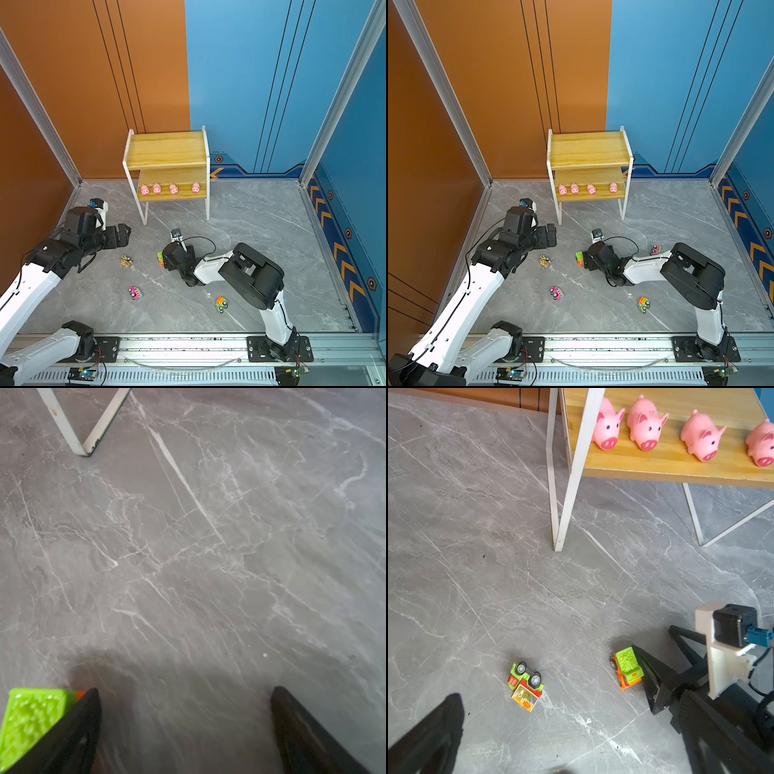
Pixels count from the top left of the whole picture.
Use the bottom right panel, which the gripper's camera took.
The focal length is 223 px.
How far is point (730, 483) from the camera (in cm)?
26.4
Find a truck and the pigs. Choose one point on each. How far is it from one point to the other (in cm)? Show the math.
Truck: pixel (629, 668), depth ≈ 30.6 cm
Pigs: pixel (647, 427), depth ≈ 22.1 cm
Difference across the image ≈ 25.6 cm
Depth difference = 30.6 − 22.1 = 8.5 cm
Distance = √(difference across the image² + depth difference²) = √(25.6² + 8.5²) = 27.0 cm
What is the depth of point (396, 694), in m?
0.26
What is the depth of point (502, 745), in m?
0.27
